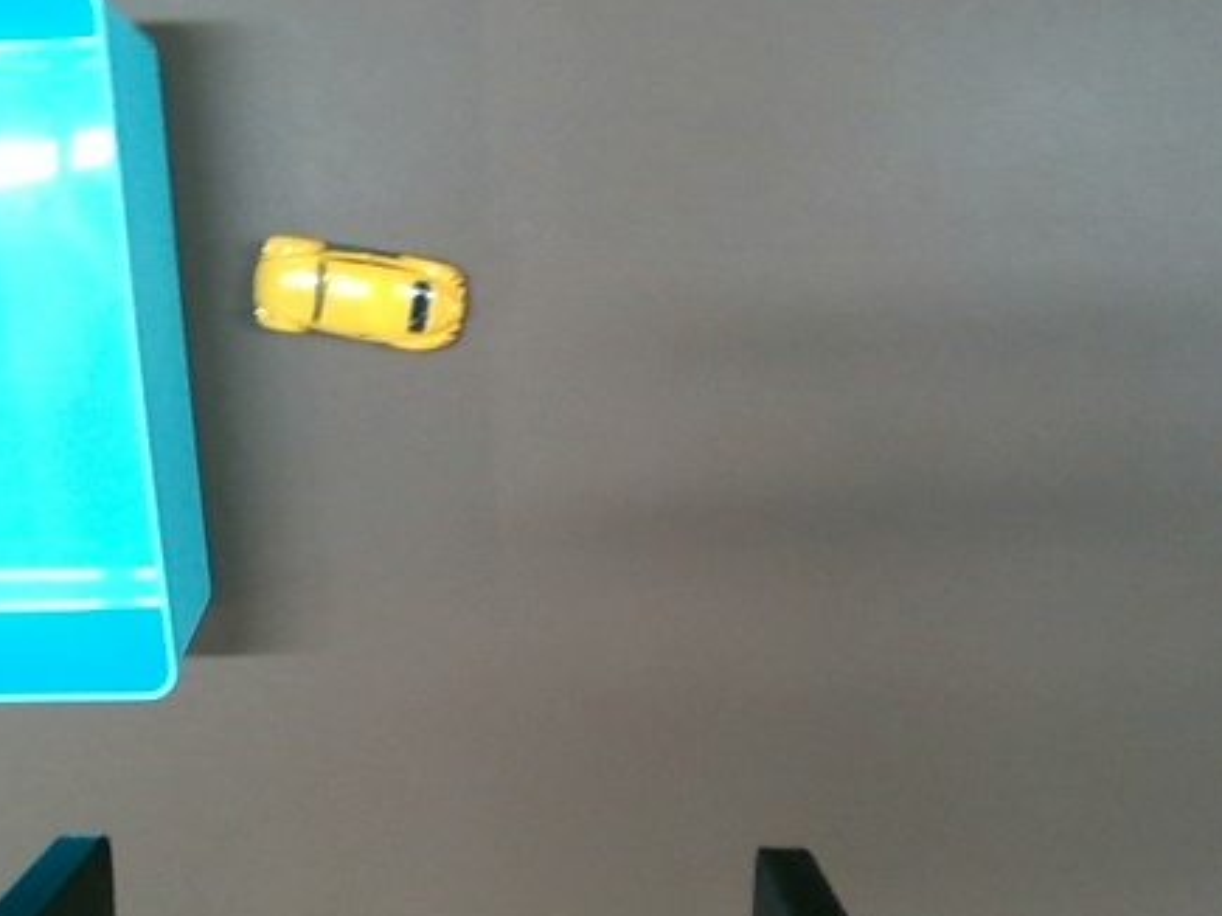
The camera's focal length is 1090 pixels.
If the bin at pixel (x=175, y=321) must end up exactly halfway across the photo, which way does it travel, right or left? Right
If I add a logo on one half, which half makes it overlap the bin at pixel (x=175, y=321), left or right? Left
